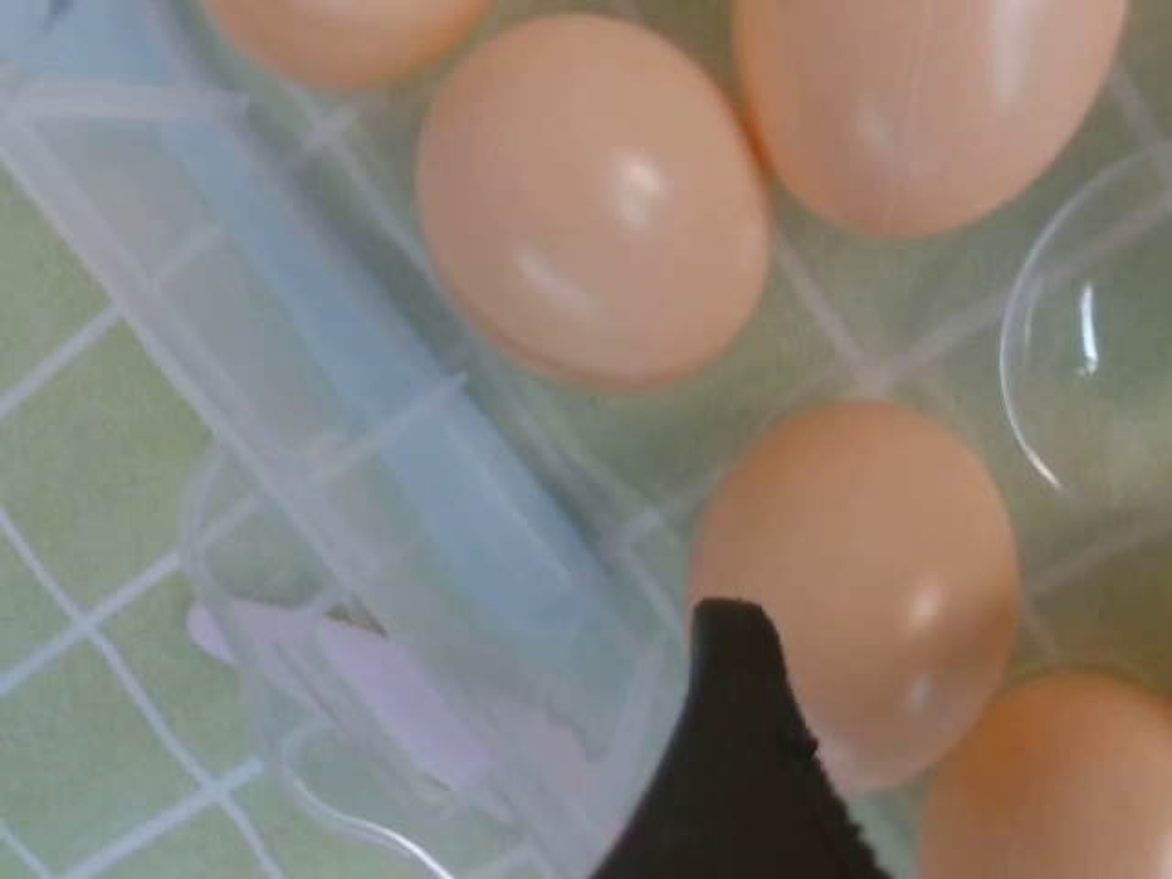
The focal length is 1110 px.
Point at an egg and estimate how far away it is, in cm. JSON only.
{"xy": [592, 193], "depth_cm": 11.7}
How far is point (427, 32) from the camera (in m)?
0.133
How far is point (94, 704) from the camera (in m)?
0.200
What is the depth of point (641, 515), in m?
0.172
